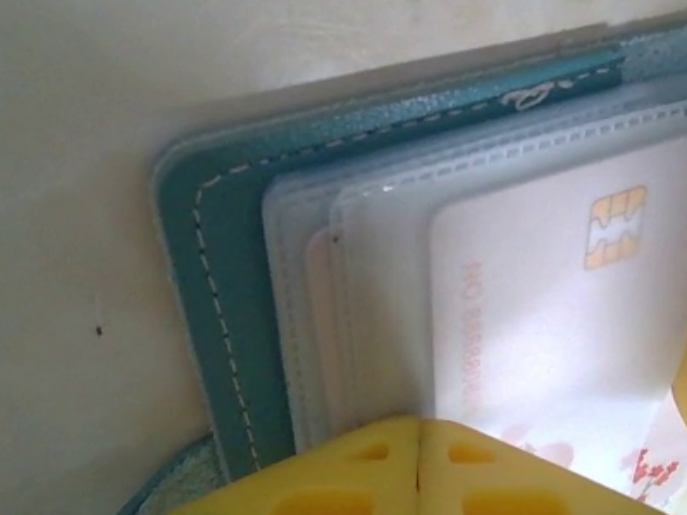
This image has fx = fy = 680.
### From the camera's point of view, is the pale chip credit card located at (x=562, y=286) or the point at (x=204, y=117) farther away? Answer in JSON.
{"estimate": "pale chip credit card located at (x=562, y=286)"}

### Say the depth of the point at (x=279, y=390). I need it in centimeters. Answer in JSON.
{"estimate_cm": 8.2}

### Could you work out the distance between the pale chip credit card located at (x=562, y=286) and the point at (x=422, y=508)? I need it in centimeters. Answer in JSON.
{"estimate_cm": 3.5}

### How far is the point at (x=555, y=85) from me, looking through this camera? I need it in centimeters. Answer in JSON.
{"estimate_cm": 7.7}

### Tell me the distance from the camera to the point at (x=448, y=474). I need it in centimeters. Answer in JSON.
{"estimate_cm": 7.6}

